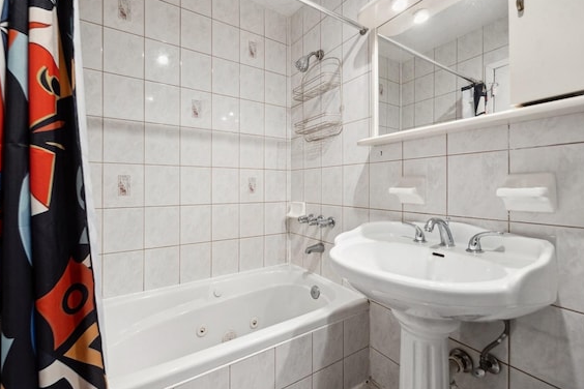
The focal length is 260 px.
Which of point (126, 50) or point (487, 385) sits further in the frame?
point (126, 50)

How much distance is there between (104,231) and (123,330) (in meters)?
0.53

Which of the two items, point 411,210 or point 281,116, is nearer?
point 411,210

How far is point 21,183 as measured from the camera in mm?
425

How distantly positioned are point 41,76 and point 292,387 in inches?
54.2

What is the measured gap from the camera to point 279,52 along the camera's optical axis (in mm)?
1982

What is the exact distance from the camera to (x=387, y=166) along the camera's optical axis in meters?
1.36

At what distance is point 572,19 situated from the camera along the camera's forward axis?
0.72 meters

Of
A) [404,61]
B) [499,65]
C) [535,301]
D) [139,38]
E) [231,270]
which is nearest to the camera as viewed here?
[535,301]

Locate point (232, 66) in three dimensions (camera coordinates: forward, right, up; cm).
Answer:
(178, -41, 88)

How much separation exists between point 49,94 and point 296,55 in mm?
1824

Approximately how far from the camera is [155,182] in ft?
5.04

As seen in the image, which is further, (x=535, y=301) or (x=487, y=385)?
(x=487, y=385)

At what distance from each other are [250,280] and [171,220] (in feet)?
2.19

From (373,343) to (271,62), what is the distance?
1.95m

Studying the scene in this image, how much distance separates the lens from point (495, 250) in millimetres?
938

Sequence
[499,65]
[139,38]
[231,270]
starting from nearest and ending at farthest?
1. [499,65]
2. [139,38]
3. [231,270]

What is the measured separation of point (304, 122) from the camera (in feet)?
6.19

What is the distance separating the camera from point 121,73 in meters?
1.42

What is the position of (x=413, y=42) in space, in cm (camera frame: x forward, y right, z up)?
(121, 55, 69)

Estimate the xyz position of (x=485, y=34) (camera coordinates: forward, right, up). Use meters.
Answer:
(0.95, 0.68, 0.57)

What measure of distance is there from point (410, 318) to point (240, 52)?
1835 millimetres

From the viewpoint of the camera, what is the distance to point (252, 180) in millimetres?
1889
